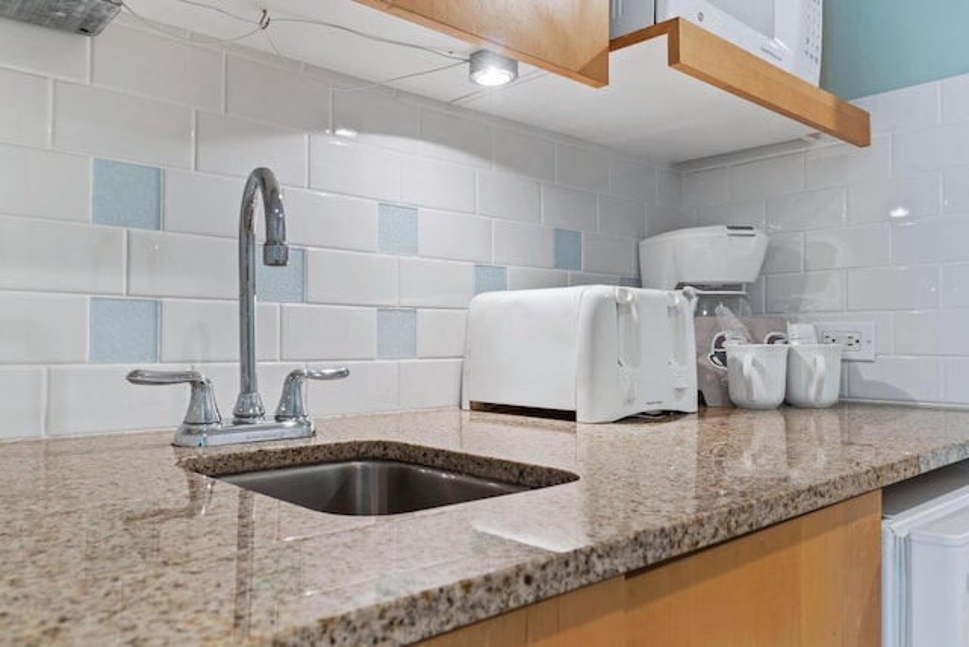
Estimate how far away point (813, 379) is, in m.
1.545
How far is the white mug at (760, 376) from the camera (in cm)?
150.8
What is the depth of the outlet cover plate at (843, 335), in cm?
168.7
